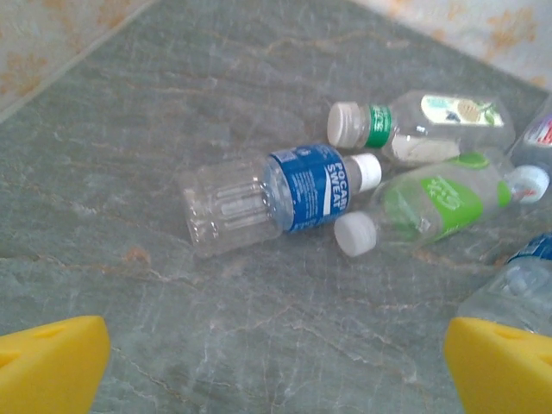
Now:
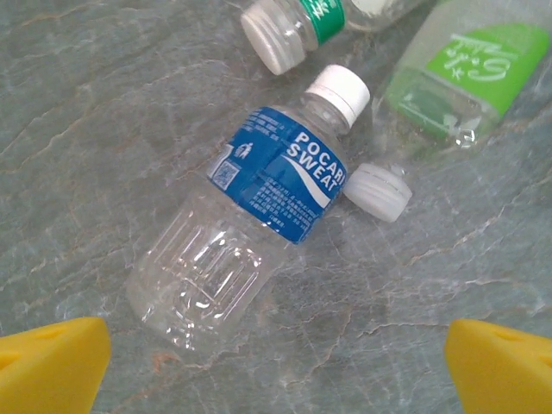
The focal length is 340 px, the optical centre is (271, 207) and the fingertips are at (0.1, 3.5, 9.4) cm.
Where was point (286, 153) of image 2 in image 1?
[327, 166]
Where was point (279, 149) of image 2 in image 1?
[324, 163]
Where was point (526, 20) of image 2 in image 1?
[475, 192]
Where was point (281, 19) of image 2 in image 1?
[356, 118]
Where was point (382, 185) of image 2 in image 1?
[363, 224]
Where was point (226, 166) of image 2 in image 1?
[288, 153]
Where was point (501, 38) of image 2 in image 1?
[460, 191]
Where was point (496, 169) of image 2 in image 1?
[426, 278]
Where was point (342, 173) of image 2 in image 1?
[345, 203]
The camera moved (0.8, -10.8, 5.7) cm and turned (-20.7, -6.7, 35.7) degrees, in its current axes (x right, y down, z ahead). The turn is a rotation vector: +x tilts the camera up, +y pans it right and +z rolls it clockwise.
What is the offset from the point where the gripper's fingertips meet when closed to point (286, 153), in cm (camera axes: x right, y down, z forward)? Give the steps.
In image 1: (327, 166)
Lens distortion: small
Corrected for the turn = (327, 166) rotated by (20.7, 6.7, -35.7) degrees = (295, -9)
Shift in y = -9 - 153 = -162 px
Pixels from centre = -9 - 207 = -216 px
Depth = (focal length * move down - pixels from centre * move ahead) / shift = (340 * (-10.8) - (-216) * 5.7) / (-162) = (-3672 - (-1231.2)) / (-162) = -2440.8 / (-162) = 15.1 cm
Right of the camera = (x - centre x) * depth / focal length = (286 - 271) * 15.1 / 340 = 0.7 cm
Down from the camera = (y - centre y) * depth / focal length = (153 - 207) * 15.1 / 340 = -2.4 cm
Offset = (right, down, depth) - fingertips = (0.7, -2.4, 15.1) - (0.1, 3.5, 9.4) = (0.6, -5.9, 5.7) cm
Would the fingertips close on that exact spot? no
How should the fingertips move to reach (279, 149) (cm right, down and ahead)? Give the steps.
In image 1: (324, 163)
Lens distortion: small
Corrected for the turn = (324, 163) rotated by (20.7, 6.7, -35.7) degrees = (290, -10)
Shift in y = -10 - 149 = -159 px
Pixels from centre = -10 - 207 = -217 px
Depth = (focal length * move down - pixels from centre * move ahead) / shift = (340 * (-10.8) - (-217) * 5.7) / (-159) = (-3672 - (-1236.9)) / (-159) = -2435.1 / (-159) = 15.3 cm
Right of the camera = (x - centre x) * depth / focal length = (279 - 271) * 15.3 / 340 = 0.4 cm
Down from the camera = (y - centre y) * depth / focal length = (149 - 207) * 15.3 / 340 = -2.6 cm
Offset = (right, down, depth) - fingertips = (0.4, -2.6, 15.3) - (0.1, 3.5, 9.4) = (0.3, -6.1, 5.9) cm
Would the fingertips close on that exact spot? no
